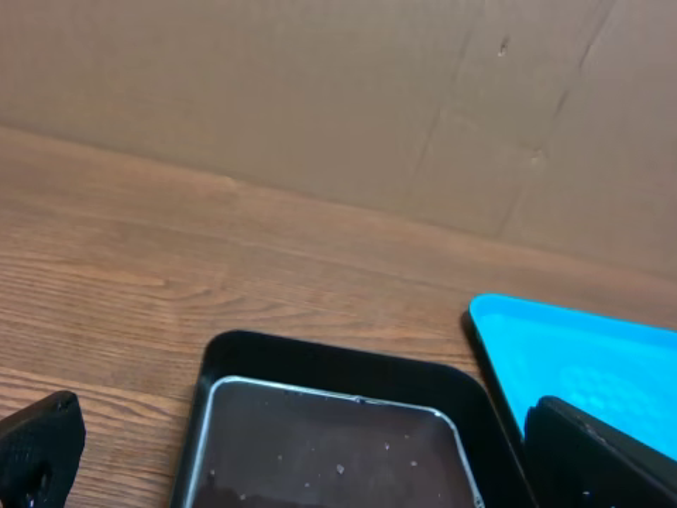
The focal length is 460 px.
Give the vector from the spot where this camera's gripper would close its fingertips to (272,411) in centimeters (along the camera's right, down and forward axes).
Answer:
(-3.5, 6.8, 20.1)

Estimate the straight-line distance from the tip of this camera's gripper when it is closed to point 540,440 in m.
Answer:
0.05

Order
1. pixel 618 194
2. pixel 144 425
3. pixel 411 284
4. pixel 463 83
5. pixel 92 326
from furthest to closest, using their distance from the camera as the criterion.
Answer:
pixel 618 194
pixel 463 83
pixel 411 284
pixel 92 326
pixel 144 425

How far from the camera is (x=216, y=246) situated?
1.482 feet

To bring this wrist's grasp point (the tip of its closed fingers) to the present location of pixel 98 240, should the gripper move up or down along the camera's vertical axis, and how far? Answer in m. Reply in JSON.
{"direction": "up", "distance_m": 0.046}

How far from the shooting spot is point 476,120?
0.59 meters

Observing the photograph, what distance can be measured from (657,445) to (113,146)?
65.5 centimetres

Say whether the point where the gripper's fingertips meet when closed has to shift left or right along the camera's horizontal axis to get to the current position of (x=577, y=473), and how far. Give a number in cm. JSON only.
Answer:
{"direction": "right", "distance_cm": 4.9}

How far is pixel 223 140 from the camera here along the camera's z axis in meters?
0.59

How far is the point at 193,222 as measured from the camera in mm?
480

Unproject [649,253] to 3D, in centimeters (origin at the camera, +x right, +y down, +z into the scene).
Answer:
(45.4, -0.1, 69.9)

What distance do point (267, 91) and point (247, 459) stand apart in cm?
44.0

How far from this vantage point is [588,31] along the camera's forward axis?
548 mm

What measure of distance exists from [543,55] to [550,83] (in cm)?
3.6

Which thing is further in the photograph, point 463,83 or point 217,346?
point 463,83

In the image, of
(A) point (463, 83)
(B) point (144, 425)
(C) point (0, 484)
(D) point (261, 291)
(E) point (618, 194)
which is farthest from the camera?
(E) point (618, 194)

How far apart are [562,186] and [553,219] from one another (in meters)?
0.05

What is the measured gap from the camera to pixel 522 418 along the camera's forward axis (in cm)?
35.3

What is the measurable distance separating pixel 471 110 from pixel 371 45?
150 millimetres

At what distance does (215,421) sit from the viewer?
27.6 cm

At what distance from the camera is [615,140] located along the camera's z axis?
61.3cm

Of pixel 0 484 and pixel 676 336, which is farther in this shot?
pixel 676 336

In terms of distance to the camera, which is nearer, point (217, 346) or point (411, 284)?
point (217, 346)

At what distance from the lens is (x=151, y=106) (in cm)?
56.2

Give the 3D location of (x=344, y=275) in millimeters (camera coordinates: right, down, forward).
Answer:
(6, 22, 471)

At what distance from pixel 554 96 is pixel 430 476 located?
0.49 meters

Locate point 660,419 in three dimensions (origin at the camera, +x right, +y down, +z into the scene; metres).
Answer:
(0.273, 0.141, 0.405)
